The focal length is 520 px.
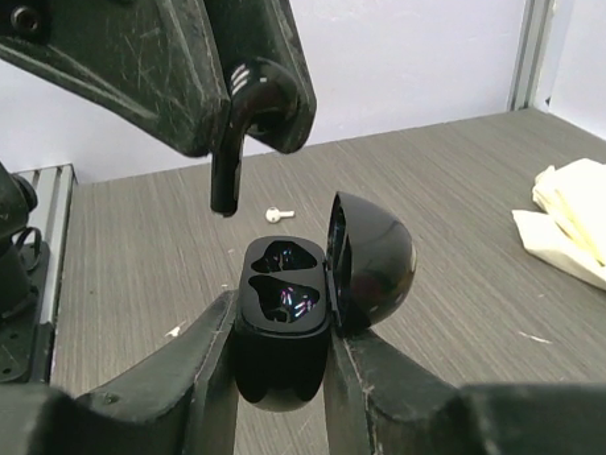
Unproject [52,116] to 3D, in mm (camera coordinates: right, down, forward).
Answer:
(-334, -147, 681)

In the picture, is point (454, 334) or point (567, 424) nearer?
point (567, 424)

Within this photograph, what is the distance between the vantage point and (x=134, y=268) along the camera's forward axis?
509 mm

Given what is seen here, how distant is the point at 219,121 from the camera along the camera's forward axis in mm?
97

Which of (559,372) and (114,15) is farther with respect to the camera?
(559,372)

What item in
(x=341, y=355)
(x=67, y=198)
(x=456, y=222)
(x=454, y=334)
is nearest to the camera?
(x=341, y=355)

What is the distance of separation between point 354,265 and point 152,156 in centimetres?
69.3

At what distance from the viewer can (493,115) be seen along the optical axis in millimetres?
806

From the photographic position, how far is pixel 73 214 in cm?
60.6

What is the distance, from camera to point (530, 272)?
0.479 metres

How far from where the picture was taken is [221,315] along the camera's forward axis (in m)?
0.120

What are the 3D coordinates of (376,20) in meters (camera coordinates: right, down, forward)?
(0.104, -0.291, 0.738)

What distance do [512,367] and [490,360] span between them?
1.6 centimetres

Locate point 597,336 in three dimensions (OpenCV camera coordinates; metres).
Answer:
(0.231, 0.086, 0.408)

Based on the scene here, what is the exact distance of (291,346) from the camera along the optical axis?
0.104m

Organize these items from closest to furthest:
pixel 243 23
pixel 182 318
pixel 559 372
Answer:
1. pixel 243 23
2. pixel 559 372
3. pixel 182 318

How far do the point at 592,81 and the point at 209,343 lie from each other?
2.681ft

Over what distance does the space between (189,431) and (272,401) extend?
1.85 inches

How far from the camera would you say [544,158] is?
67.4 cm

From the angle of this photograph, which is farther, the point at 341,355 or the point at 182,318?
the point at 182,318

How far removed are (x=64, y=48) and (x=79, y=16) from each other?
0.011 metres

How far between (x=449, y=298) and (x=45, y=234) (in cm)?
43.1

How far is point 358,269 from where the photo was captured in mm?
105
